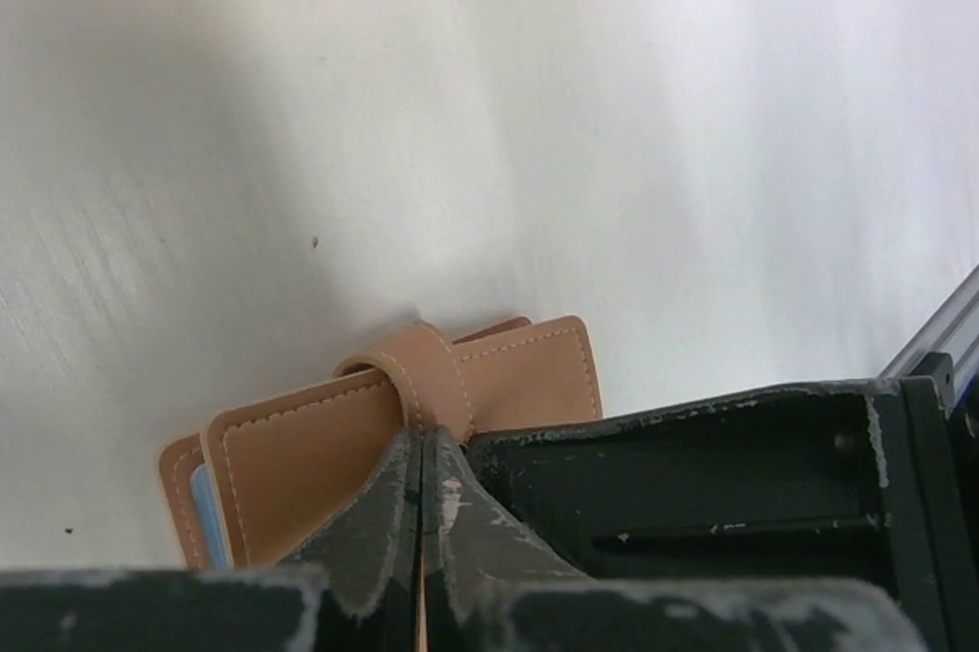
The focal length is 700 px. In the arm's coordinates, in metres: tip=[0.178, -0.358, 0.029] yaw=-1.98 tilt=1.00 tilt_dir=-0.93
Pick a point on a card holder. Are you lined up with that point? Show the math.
Card holder: at (301, 451)
Spot straight below the gripper: (367, 428)
Gap right in the picture: about -0.027 m
Gap up in the picture: about 0.001 m
Picture right, in the arm's axes = (cos(yaw), sin(yaw)) = (cos(-1.98), sin(-1.98)) = (-0.398, -0.917)
Picture up, in the arm's axes = (-sin(yaw), cos(yaw)) = (0.917, -0.398)
Move = gap right * picture right + gap up * picture up = -0.027 * (-0.398, -0.917) + 0.001 * (0.917, -0.398) = (0.012, 0.024) m
Goal = tip + move = (0.178, -0.358) + (0.012, 0.024) = (0.190, -0.334) m
Distance to move = sqrt(0.012^2 + 0.024^2) = 0.027 m
Lined up (within 0.02 m)? 0.027 >= 0.02, so no
